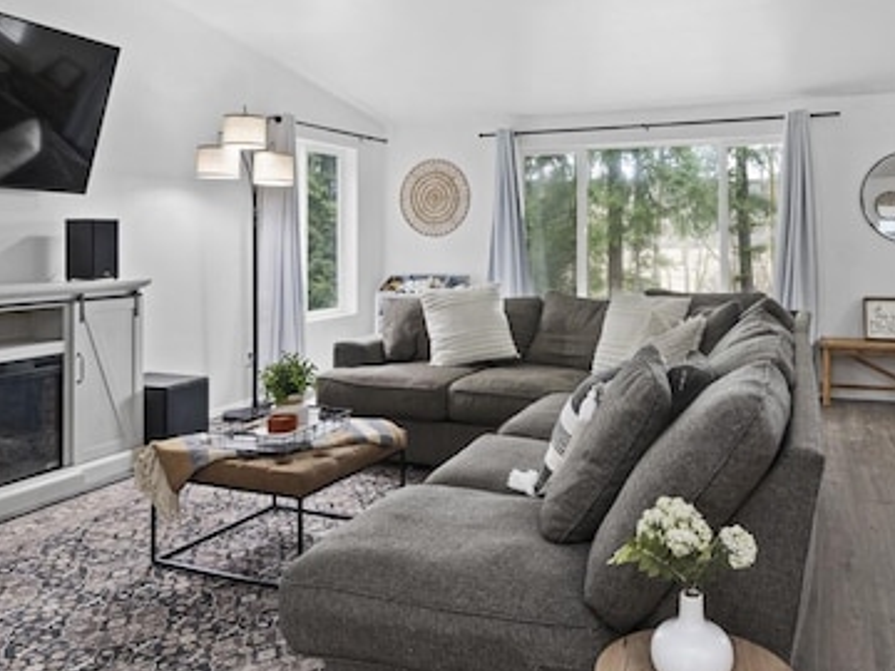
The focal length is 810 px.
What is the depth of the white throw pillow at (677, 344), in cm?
374.0
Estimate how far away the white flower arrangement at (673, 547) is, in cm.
142.8
